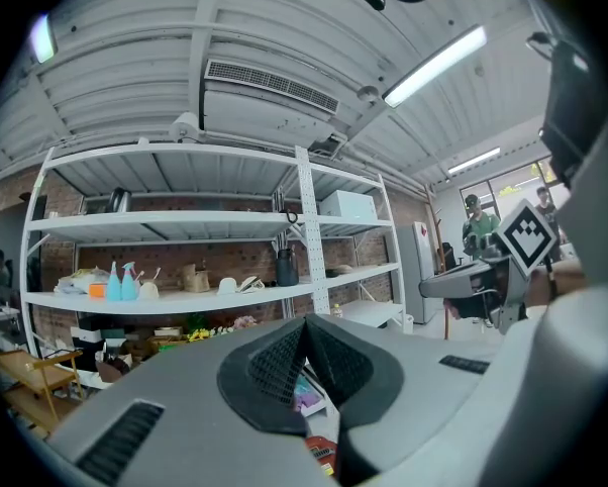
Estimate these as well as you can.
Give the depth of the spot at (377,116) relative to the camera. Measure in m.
1.376
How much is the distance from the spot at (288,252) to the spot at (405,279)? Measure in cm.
206.5
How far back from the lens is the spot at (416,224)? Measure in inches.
77.2
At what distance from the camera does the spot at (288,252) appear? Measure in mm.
888
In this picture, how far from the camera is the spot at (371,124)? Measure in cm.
150.8
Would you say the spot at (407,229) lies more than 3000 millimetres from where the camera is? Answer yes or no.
no
